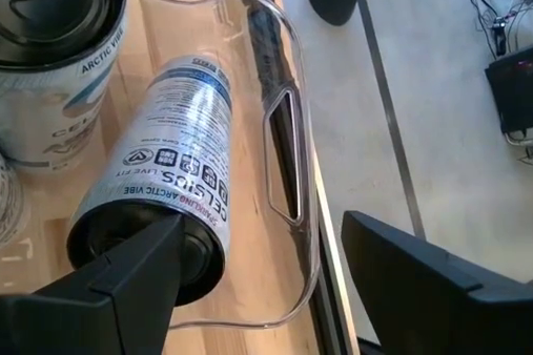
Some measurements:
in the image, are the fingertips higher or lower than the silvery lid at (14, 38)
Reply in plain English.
The fingertips are lower in the image.
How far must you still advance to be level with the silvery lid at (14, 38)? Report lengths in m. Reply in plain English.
The remaining forward travel before the fingers are even with the silvery lid at (14, 38) is 0.014 m.
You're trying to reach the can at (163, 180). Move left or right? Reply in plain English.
In this image, the can at (163, 180) sits on the gripper's left.
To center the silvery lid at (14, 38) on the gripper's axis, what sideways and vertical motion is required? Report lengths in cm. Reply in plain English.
The sideways and vertical offset from the gripper's axis to the silvery lid at (14, 38) is 7.8 cm to the left and 5.6 cm up.
